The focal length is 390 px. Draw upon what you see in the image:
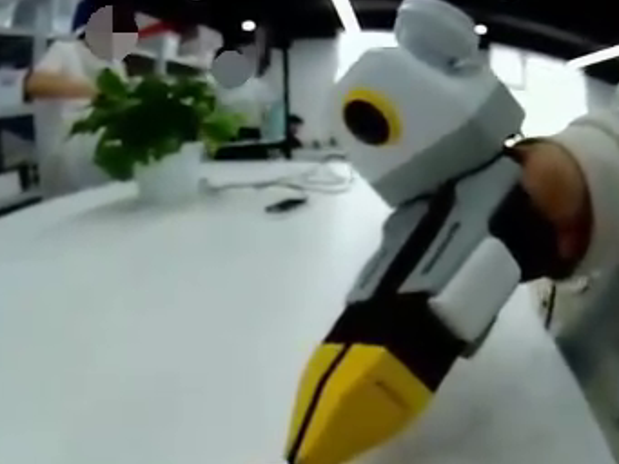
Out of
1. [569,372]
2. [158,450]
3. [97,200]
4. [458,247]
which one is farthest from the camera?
[97,200]

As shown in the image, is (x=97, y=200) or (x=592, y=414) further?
(x=97, y=200)

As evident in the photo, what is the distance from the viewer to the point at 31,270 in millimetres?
391

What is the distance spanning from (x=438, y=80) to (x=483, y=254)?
0.069 meters

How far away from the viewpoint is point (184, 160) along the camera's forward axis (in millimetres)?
772

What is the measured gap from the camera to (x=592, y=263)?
0.157 m

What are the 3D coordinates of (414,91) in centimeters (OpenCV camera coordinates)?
(4.1, -5.6, 14.0)

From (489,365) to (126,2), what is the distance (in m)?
4.374

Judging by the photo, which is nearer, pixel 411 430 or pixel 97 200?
pixel 411 430

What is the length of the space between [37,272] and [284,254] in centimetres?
30.2

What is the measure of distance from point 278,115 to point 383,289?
82.49 inches

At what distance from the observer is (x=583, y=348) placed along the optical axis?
0.234m

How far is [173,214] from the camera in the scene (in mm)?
661

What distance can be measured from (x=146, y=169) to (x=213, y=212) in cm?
20.4

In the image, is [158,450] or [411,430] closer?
[158,450]

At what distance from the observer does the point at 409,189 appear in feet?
0.582

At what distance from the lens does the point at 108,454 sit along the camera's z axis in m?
0.138

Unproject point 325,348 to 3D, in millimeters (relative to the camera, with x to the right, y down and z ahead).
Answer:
(7, 46, 147)

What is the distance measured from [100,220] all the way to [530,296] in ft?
2.299

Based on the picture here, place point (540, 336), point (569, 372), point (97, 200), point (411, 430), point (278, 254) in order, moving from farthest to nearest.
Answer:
point (97, 200), point (278, 254), point (540, 336), point (569, 372), point (411, 430)

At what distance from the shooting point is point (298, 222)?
0.591 meters

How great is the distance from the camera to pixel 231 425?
0.548 ft

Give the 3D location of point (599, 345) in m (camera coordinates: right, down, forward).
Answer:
(0.221, 0.069, 0.221)
